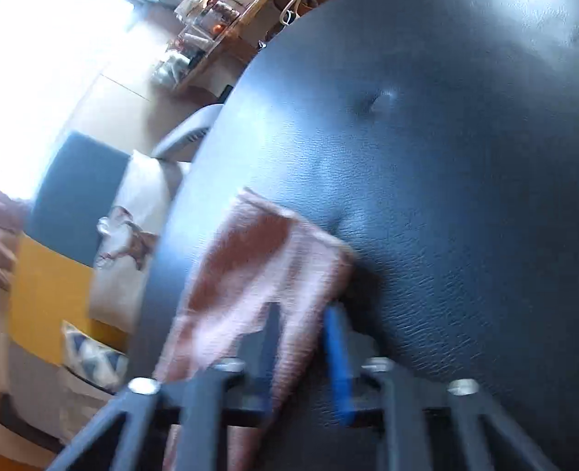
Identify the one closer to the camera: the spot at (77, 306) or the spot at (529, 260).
the spot at (529, 260)
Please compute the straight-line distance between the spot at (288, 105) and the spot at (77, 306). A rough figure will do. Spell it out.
eight hundred forty-seven millimetres
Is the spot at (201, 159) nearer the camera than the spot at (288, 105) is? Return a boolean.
false
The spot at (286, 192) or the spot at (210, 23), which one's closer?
the spot at (286, 192)
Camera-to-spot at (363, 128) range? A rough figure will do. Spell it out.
one hundred fifty-five millimetres
